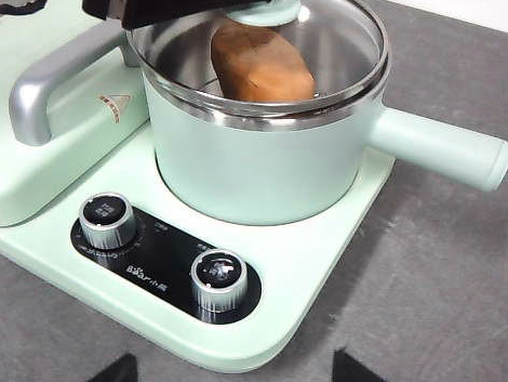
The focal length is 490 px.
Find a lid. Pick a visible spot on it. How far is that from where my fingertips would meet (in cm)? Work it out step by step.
Where the fingertips would meet: at (236, 368), depth ≈ 12.3 cm
Lid: at (335, 31), depth ≈ 34.0 cm
Ahead = object depth - fingertip depth = 34.0 - 12.3 = 21.7 cm
Right of the fingertips ≈ 7.1 cm
Down from the fingertips ≈ -18.2 cm
Total distance = √(ahead² + right² + down²) = √(21.7² + 7.1² + (-18.2)²) = 29.2 cm
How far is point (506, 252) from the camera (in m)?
0.392
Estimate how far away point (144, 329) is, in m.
0.289
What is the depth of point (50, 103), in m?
0.337
